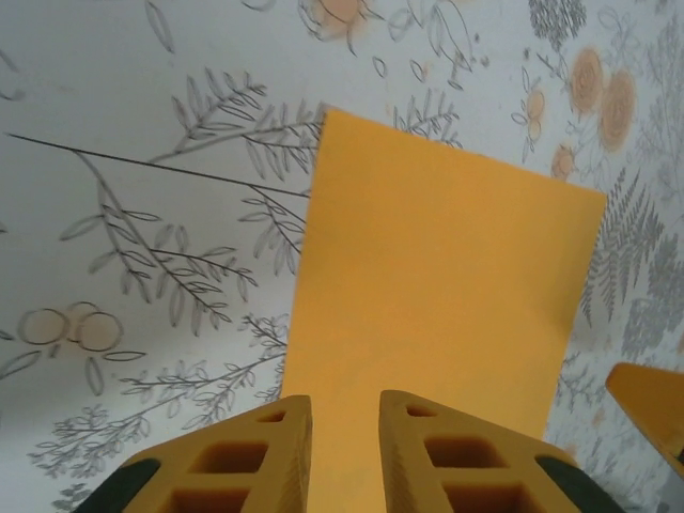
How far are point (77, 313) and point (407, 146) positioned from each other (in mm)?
104

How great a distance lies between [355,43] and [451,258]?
0.282 feet

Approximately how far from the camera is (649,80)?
23.3cm

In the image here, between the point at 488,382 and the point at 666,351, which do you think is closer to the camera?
the point at 488,382

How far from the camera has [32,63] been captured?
7.7 cm

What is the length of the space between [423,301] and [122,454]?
108 mm

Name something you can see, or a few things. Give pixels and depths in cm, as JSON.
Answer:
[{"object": "paper", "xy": [438, 290], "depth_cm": 16.3}]

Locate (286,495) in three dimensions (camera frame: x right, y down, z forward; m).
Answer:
(-0.007, 0.035, 0.061)

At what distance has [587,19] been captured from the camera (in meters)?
0.18

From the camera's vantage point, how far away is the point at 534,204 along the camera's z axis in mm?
191

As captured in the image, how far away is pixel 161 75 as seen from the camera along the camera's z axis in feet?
0.29

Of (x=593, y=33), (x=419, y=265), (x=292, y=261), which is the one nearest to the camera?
(x=292, y=261)

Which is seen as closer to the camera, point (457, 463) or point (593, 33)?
point (457, 463)

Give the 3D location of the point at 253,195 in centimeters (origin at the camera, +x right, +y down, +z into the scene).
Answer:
(-2.2, -1.6, 10.9)

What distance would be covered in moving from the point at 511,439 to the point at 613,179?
22.4cm

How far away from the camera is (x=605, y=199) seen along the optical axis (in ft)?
0.77

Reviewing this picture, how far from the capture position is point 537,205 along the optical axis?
19.3 centimetres

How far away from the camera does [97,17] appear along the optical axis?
81 mm
